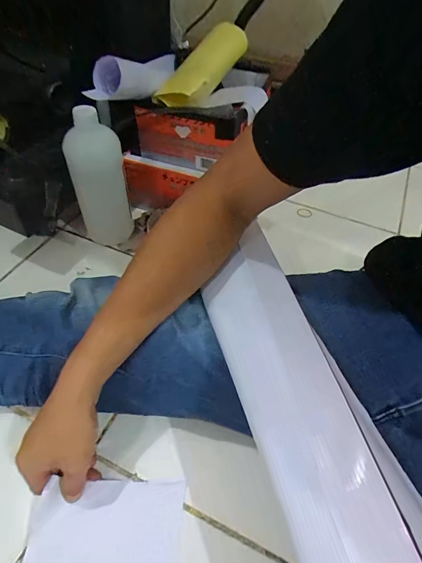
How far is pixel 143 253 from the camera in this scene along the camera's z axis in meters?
0.362

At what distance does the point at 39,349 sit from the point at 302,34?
1.006 m

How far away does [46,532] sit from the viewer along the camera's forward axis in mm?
359

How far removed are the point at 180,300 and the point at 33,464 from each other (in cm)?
21.9

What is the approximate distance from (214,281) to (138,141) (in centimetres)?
35.7

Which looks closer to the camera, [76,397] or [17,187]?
[76,397]

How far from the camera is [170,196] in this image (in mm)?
670

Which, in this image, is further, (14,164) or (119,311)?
(14,164)

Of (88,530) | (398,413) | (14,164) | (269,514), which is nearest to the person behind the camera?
(398,413)

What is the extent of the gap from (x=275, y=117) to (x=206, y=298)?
19.4 centimetres

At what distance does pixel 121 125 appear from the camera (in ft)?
1.869

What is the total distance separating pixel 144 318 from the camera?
1.169 ft

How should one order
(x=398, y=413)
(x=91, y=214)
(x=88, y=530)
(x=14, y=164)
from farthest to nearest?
(x=91, y=214), (x=14, y=164), (x=88, y=530), (x=398, y=413)

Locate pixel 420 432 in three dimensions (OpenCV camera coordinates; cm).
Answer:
(18.8, 13.5, 31.3)

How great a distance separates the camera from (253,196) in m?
0.356

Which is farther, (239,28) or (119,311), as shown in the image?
(239,28)

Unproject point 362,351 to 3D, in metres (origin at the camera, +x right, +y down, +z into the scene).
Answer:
(0.160, 0.074, 0.369)

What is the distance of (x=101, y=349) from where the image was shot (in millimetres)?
344

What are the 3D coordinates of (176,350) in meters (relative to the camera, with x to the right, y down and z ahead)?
(-0.038, 0.076, 0.384)

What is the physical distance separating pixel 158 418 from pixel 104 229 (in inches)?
15.62

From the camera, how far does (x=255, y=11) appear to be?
728 millimetres

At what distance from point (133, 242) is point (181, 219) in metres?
0.311

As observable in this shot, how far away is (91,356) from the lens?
343 mm
